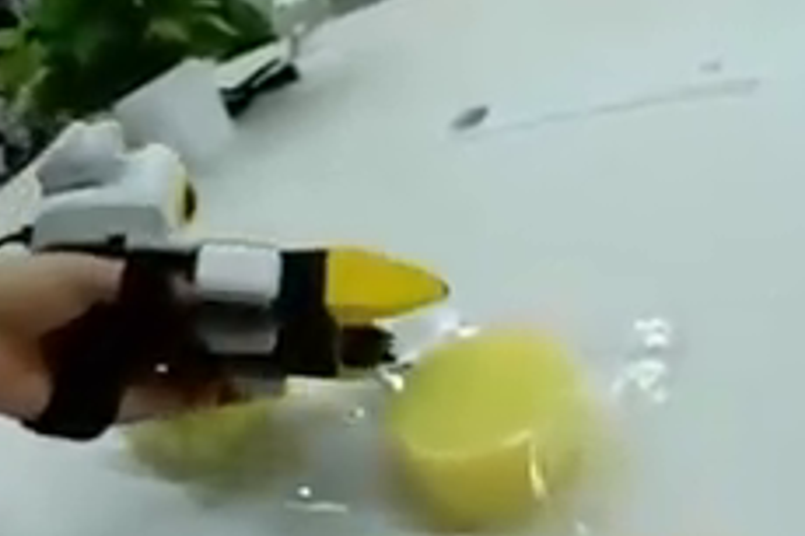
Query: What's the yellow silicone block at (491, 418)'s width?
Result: 7.4 cm wide.
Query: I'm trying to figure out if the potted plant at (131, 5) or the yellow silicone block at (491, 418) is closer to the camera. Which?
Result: Pretty sure it's the yellow silicone block.
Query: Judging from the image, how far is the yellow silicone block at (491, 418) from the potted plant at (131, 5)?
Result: Estimated: 71.7 cm.
